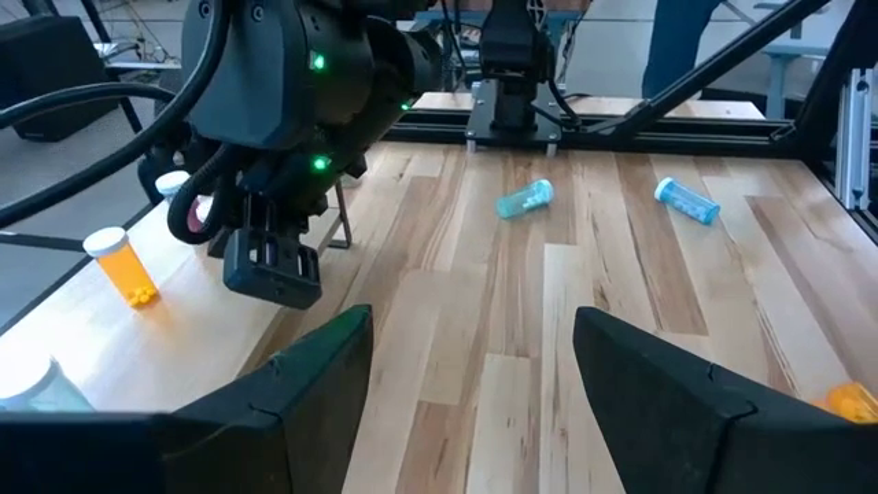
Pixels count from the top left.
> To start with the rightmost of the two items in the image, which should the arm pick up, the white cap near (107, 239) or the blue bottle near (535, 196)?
The blue bottle.
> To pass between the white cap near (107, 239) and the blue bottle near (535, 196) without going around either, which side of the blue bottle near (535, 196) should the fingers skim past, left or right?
Left.
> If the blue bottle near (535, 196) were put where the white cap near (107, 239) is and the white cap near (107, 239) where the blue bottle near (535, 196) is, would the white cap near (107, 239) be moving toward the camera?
No.
